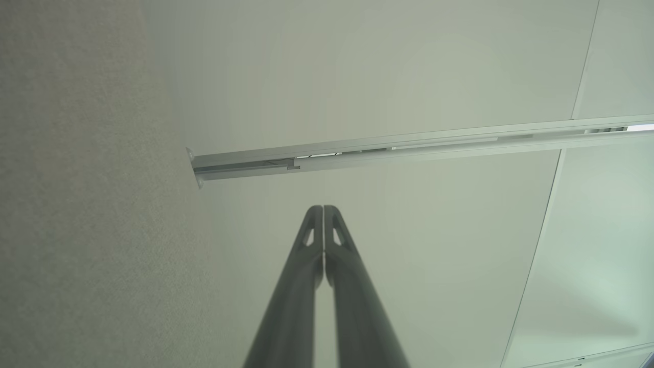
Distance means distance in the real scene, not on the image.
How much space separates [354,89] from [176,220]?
377 mm

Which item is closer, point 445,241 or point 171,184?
point 171,184

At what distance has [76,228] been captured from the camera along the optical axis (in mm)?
147

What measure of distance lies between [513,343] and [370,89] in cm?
94.1

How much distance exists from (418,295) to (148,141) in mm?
706

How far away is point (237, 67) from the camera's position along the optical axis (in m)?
0.47

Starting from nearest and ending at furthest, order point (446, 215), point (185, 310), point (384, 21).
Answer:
point (185, 310), point (384, 21), point (446, 215)

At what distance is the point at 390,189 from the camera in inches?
22.09

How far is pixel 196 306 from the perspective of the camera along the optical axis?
0.911 feet

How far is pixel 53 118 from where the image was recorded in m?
0.14

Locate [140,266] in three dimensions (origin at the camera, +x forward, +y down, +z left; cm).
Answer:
(19.6, 6.9, 14.8)

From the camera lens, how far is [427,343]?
29.41 inches

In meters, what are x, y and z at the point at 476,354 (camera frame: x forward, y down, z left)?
(0.779, 0.560, -0.483)

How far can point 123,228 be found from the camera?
184 millimetres

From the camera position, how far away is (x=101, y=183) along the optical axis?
0.17m

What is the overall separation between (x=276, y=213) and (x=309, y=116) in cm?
23.6

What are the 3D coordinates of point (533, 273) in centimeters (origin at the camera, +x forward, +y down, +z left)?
(68.0, 26.0, -58.0)

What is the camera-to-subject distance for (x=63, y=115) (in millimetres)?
144

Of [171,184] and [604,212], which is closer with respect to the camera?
[171,184]

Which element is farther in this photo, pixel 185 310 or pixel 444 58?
pixel 444 58

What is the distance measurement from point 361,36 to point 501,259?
64.7cm

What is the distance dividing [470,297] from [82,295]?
81.9 centimetres

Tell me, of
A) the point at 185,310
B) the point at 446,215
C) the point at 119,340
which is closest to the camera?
the point at 119,340
